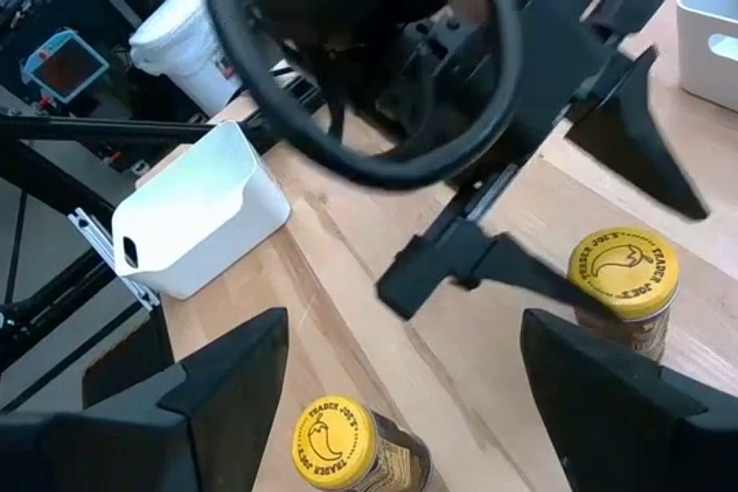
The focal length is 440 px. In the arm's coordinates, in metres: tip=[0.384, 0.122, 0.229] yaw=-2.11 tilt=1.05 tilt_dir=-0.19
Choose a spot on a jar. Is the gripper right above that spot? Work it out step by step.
Jar: at (356, 453)
Going straight down, the gripper lands at: (568, 456)
Error right in the image ~ -0.088 m
Error up in the image ~ -0.006 m
Image right, in the arm's axes = (cos(yaw), sin(yaw)) = (cos(-2.11), sin(-2.11)) = (-0.513, -0.858)
Image up, in the arm's axes = (-sin(yaw), cos(yaw)) = (0.858, -0.513)
Move = error right * image right + error up * image up = -0.088 * (-0.513, -0.858) + (-0.006) * (0.858, -0.513) = (0.040, 0.079) m
New position = tip + move = (0.384, 0.122) + (0.040, 0.079) = (0.424, 0.201) m
Distance to move = sqrt(0.040**2 + 0.079**2) = 0.089 m
Lined up (within 0.02 m)? 0.089 >= 0.02, so no
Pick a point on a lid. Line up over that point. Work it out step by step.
Lid: at (623, 268)
Going straight down, the gripper lands at: (568, 456)
Error right in the image ~ 0.059 m
Error up in the image ~ 0.068 m
Image right, in the arm's axes = (cos(yaw), sin(yaw)) = (cos(-2.11), sin(-2.11)) = (-0.513, -0.858)
Image up, in the arm's axes = (-sin(yaw), cos(yaw)) = (0.858, -0.513)
Move = error right * image right + error up * image up = 0.059 * (-0.513, -0.858) + 0.068 * (0.858, -0.513) = (0.028, -0.086) m
New position = tip + move = (0.384, 0.122) + (0.028, -0.086) = (0.412, 0.036) m
Distance to move = sqrt(0.028**2 + (-0.086)**2) = 0.090 m
Lined up before moving (within 0.02 m)? 0.090 >= 0.02, so no
